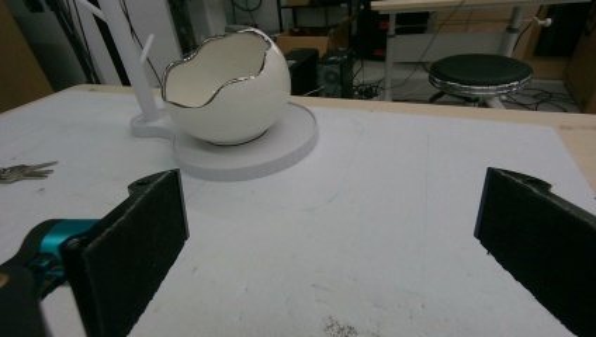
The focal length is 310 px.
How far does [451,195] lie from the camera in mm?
252

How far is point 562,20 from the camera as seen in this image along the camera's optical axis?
6.012 ft

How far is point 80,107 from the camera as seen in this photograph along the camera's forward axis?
1.678 ft

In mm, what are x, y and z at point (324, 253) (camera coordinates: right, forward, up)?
(19, 216, -60)

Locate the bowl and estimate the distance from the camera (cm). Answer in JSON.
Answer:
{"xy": [227, 91], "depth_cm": 26.5}

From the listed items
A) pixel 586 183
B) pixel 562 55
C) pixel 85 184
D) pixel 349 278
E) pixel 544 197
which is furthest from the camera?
pixel 562 55

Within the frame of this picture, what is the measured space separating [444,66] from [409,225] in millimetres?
1042

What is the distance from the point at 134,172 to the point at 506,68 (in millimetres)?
1173

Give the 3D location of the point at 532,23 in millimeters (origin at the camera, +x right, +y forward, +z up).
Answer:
(1354, 1752, 838)

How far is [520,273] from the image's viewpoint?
0.255ft

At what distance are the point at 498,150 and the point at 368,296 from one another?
0.705 ft

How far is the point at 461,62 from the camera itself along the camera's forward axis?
3.624 feet

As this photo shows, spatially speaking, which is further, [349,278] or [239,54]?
[239,54]

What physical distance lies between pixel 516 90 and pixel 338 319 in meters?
1.096

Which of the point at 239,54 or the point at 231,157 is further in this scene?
the point at 239,54

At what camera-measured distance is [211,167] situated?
295 mm

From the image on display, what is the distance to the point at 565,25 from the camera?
184.4 cm

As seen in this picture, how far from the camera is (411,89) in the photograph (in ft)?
6.908
